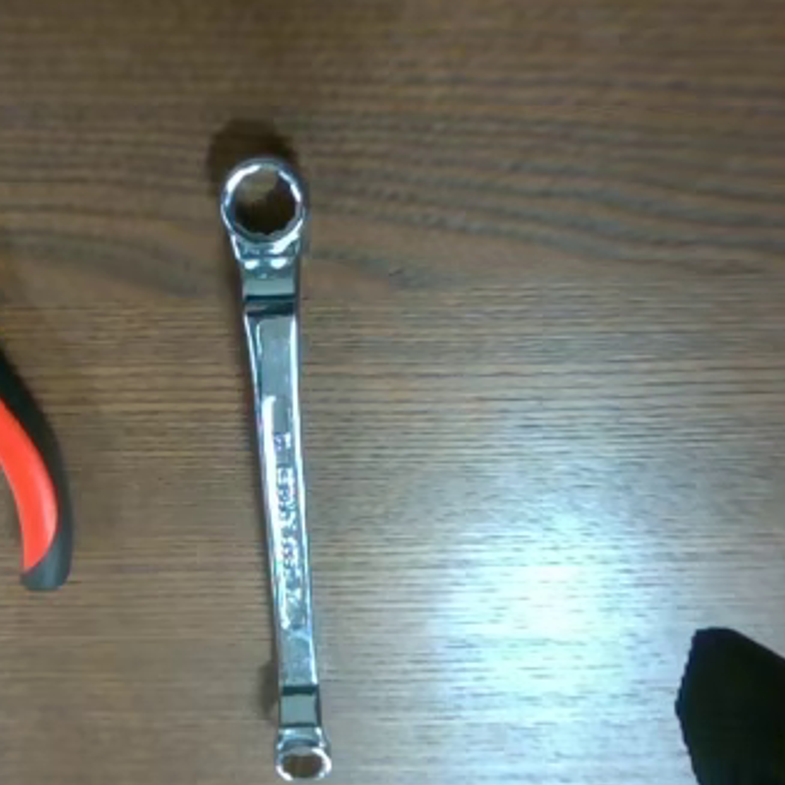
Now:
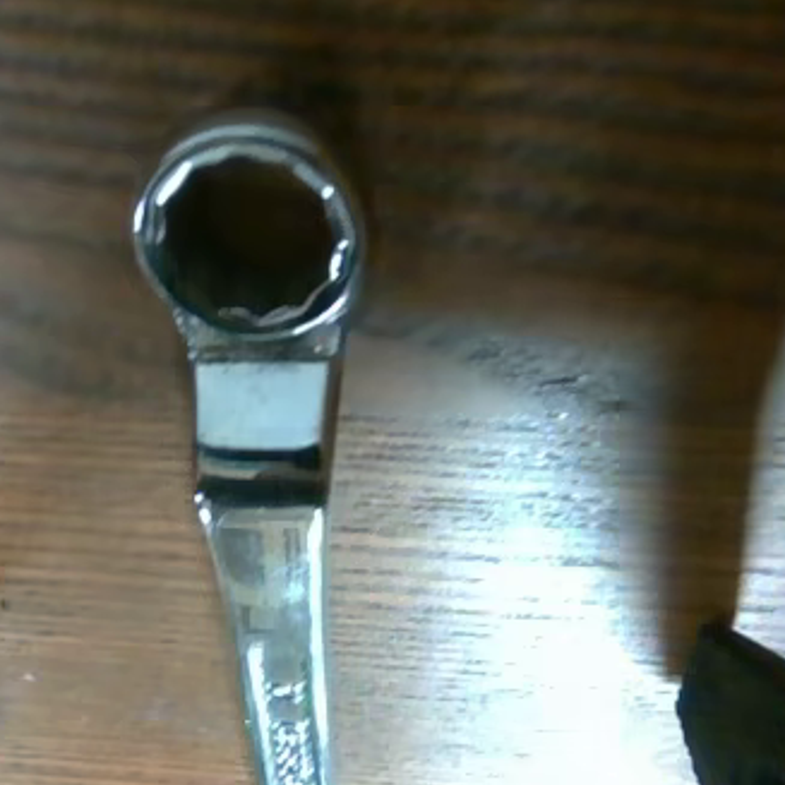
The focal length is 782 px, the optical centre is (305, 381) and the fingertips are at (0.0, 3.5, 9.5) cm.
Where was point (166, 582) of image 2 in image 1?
[216, 405]
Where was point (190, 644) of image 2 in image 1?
[226, 450]
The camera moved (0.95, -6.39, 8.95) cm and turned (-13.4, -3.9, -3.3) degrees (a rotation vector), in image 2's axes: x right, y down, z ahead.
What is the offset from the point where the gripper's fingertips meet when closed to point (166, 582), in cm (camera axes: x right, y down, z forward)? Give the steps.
Match in image 1: (216, 405)
Lens distortion: small
Without the rotation = (216, 405) rotated by (13.4, 3.9, 3.3) degrees = (273, 217)
Parallax in y = 217 − 582 = -365 px
Pixels from centre = 217 − 381 = -164 px
Depth = (focal length × move down − pixels from centre × move ahead) ÷ parallax = (782 × (-6.39) − (-164) × 8.95) ÷ (-365) = (-4996.98 − (-1467.8)) ÷ (-365) = -3529.18 ÷ (-365) = 9.7 cm
Right of the camera = (x − centre x) × depth ÷ focal length = (166 − 305) × 9.7 ÷ 782 = -1.7 cm
Down from the camera = (y − centre y) × depth ÷ focal length = (582 − 381) × 9.7 ÷ 782 = 2.5 cm
Offset = (right, down, depth) − fingertips = (-1.7, 2.5, 9.7) − (0.0, 3.5, 9.5) = (-1.7, -1.0, 0.2) cm
Would closing now pinch that exact spot? maybe
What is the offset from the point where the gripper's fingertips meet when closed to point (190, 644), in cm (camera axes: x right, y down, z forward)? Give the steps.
Match in image 1: (226, 450)
Lens distortion: small
Without the rotation = (226, 450) rotated by (13.4, 3.9, 3.3) degrees = (281, 263)
Parallax in y = 263 − 644 = -381 px
Pixels from centre = 263 − 381 = -118 px
Depth = (focal length × move down − pixels from centre × move ahead) ÷ parallax = (782 × (-6.39) − (-118) × 8.95) ÷ (-381) = (-4996.98 − (-1056.1)) ÷ (-381) = -3940.88 ÷ (-381) = 10.3 cm
Right of the camera = (x − centre x) × depth ÷ focal length = (190 − 305) × 10.3 ÷ 782 = -1.5 cm
Down from the camera = (y − centre y) × depth ÷ focal length = (644 − 381) × 10.3 ÷ 782 = 3.5 cm
Offset = (right, down, depth) − fingertips = (-1.5, 3.5, 10.3) − (0.0, 3.5, 9.5) = (-1.5, 0.0, 0.8) cm
Would closing now pinch that exact spot? maybe
